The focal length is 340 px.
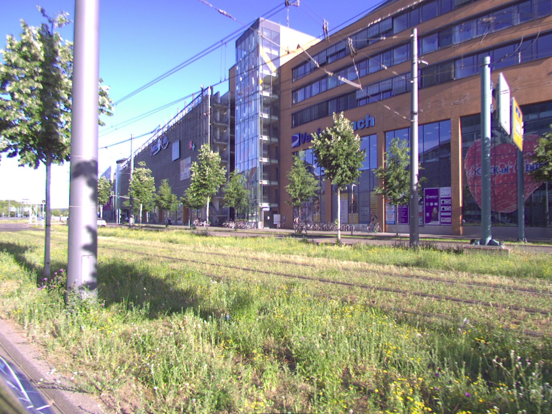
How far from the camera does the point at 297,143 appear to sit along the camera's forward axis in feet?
152

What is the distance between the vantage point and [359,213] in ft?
125

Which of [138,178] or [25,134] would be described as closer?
[25,134]

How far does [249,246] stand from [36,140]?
10551mm

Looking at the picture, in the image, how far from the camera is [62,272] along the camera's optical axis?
28.6 feet

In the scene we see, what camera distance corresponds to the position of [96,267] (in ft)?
32.3

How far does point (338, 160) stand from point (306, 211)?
29449 millimetres

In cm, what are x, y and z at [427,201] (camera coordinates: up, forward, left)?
(47, 3242, -1453)

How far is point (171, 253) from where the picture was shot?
15.3 metres

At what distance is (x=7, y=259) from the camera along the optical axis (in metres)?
10.1

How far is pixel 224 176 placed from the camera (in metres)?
25.3

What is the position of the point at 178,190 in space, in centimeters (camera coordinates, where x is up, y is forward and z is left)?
(334, 7421, 2075)

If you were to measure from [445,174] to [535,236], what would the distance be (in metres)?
8.59

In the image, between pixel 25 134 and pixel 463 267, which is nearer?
pixel 25 134

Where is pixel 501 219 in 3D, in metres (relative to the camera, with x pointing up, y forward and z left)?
(-1.16, 32.44, -21.69)

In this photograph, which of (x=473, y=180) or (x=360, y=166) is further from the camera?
(x=473, y=180)

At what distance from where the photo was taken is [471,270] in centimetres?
1032

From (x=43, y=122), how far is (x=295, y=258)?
349 inches

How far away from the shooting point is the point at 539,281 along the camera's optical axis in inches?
323

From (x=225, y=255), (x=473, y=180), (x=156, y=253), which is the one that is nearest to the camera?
(x=225, y=255)

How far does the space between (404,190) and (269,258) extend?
1649 centimetres

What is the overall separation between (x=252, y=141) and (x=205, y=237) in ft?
93.0

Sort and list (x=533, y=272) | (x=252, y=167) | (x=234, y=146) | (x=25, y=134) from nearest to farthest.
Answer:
(x=25, y=134)
(x=533, y=272)
(x=252, y=167)
(x=234, y=146)
